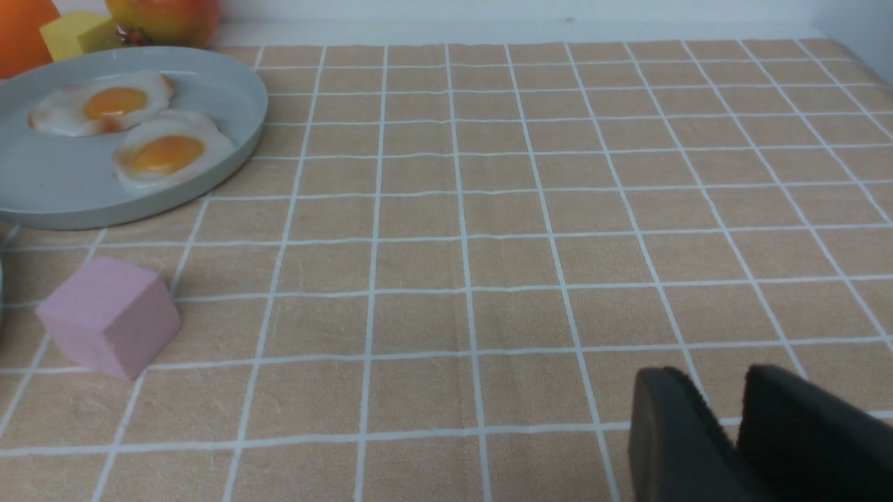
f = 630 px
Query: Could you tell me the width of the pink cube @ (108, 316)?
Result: 5.2 cm
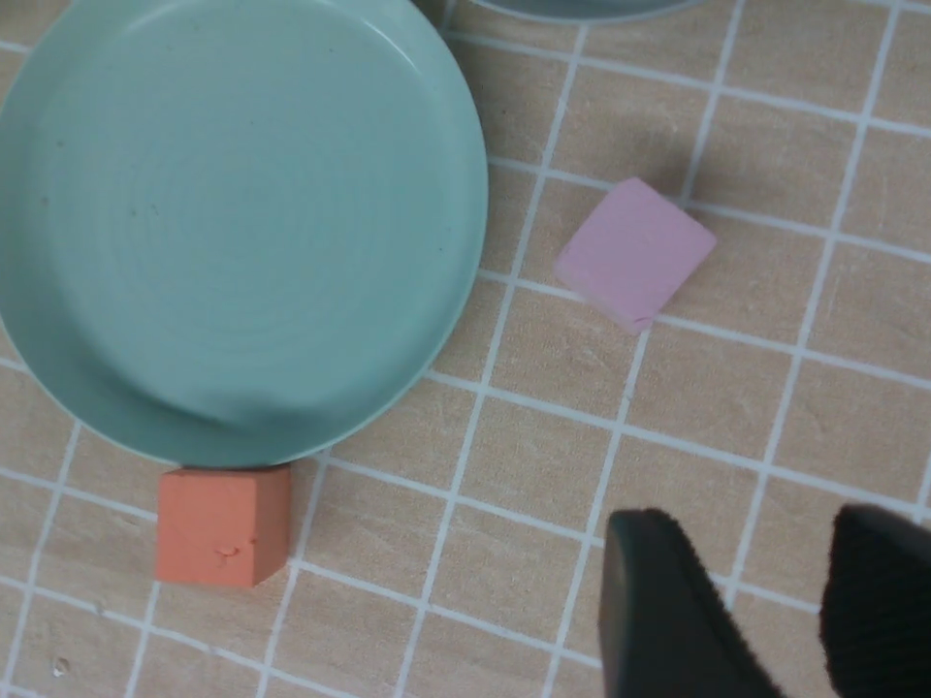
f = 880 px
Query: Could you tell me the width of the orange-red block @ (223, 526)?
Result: 4.7 cm
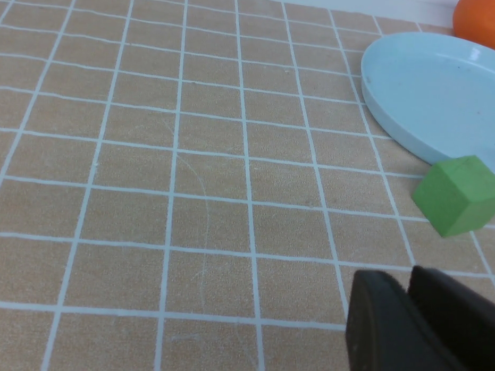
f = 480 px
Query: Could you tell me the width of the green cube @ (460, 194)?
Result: 4.7 cm
